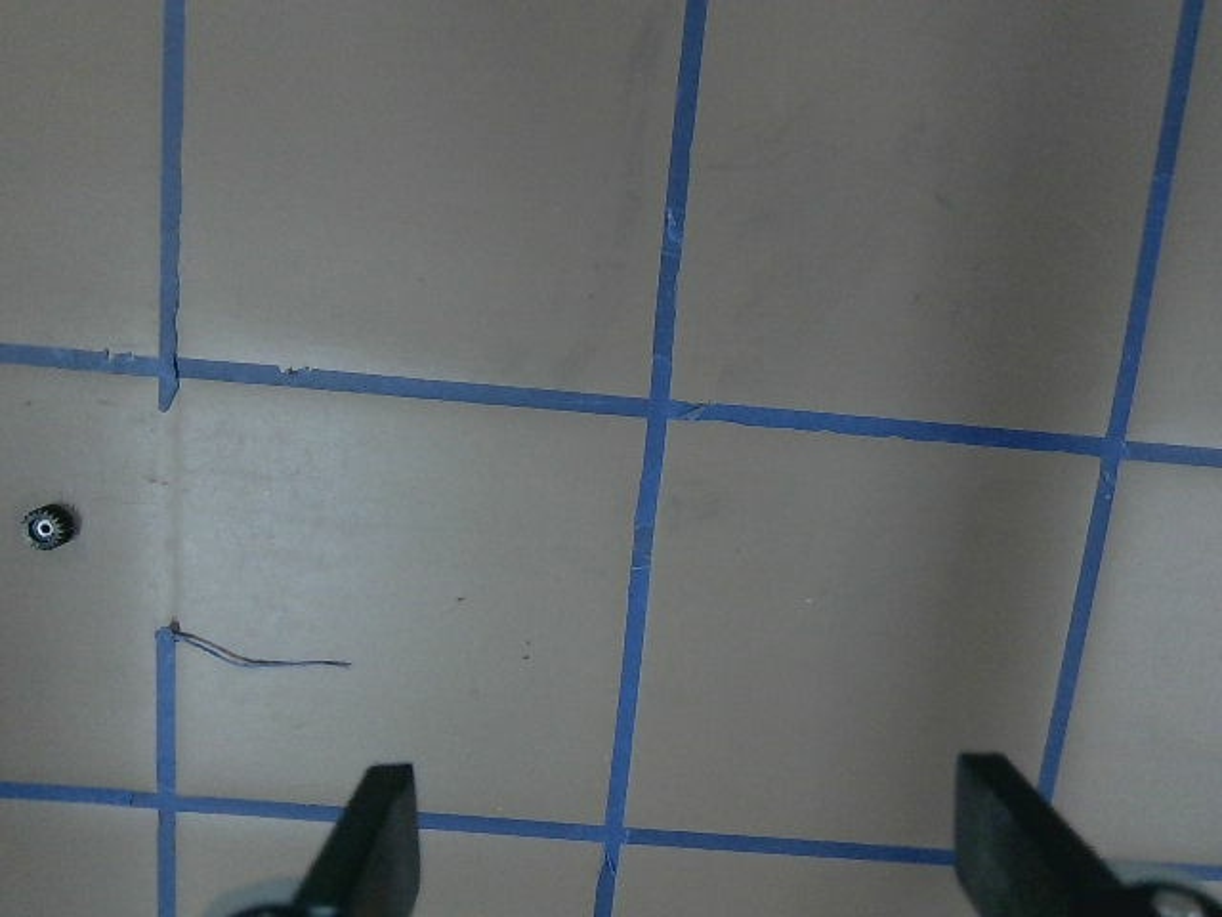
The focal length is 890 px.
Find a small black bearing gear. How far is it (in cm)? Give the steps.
Location: (48, 524)
Edges: (28, 534), (73, 519)
Apparent size = √((73 - 28)² + (534 - 519)²) = 47 px
Actual size ≈ 2.3 cm
Distance = focal length · actual size / apparent size = 890 · 2.3 / 47 = 43.6 cm
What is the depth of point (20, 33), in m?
0.41
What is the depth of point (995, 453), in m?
0.46
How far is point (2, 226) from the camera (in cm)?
42.7
